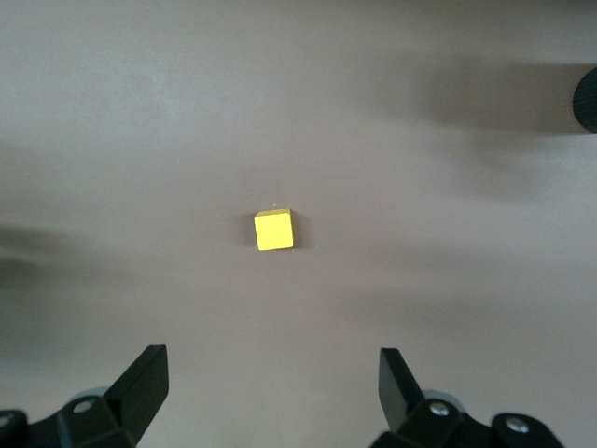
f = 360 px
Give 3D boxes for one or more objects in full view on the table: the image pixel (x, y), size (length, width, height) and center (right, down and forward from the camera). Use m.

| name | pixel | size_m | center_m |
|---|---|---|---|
| yellow cube | [273, 228] | [0.053, 0.051, 0.052] | [-0.033, 0.006, 0.531] |

